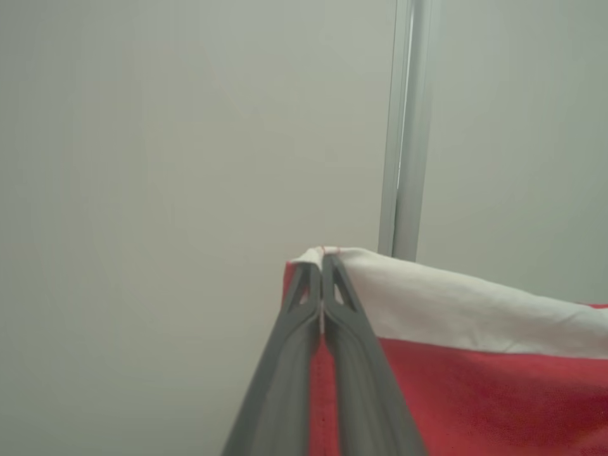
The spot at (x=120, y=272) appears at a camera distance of 37 centimetres.
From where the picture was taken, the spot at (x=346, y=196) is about 46 centimetres away.
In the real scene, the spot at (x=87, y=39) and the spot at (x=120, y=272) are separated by 25 centimetres, point to point.
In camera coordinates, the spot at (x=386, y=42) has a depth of 44 centimetres.
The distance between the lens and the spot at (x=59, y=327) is 36 centimetres.
